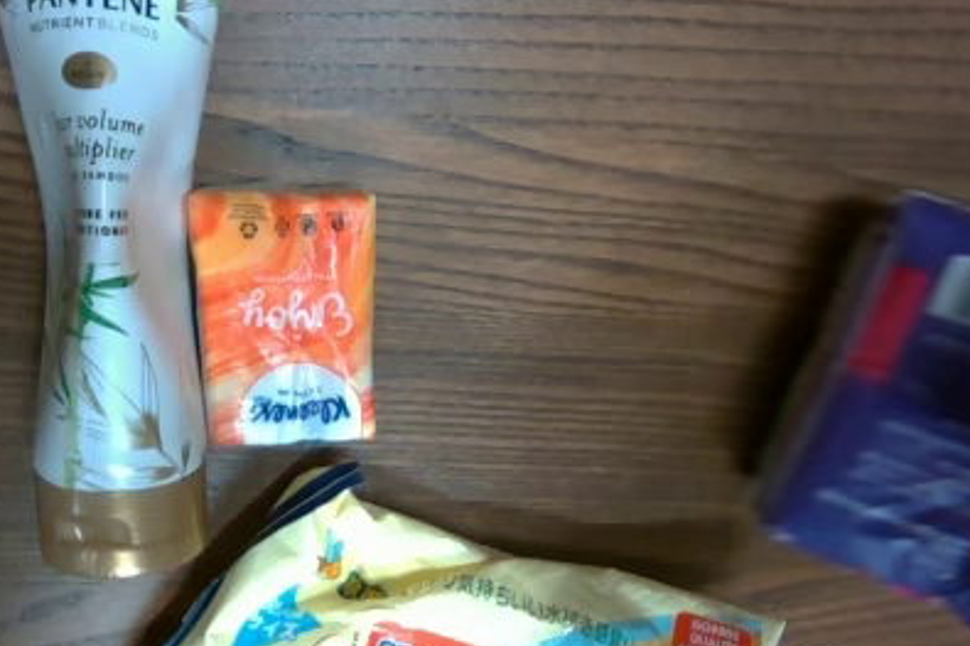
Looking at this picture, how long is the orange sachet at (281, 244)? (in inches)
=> 2.9 inches.
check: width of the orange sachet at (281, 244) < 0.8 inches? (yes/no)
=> No.
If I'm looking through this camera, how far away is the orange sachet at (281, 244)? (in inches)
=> 8.6 inches.
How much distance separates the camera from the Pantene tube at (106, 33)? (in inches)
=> 7.0 inches.
